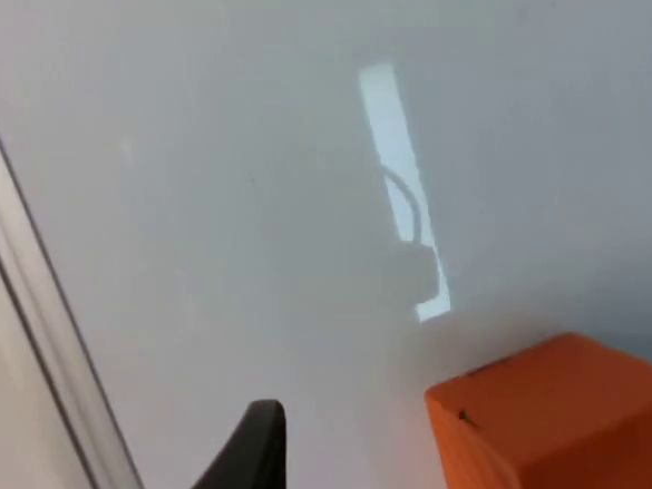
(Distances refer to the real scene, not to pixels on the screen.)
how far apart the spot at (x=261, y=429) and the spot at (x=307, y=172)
3.9 in
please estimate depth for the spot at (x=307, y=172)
7.3 in
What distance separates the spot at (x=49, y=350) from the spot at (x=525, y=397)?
4.8 in
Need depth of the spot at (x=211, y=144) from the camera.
7.0 in
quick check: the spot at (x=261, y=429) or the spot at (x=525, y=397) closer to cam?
the spot at (x=261, y=429)
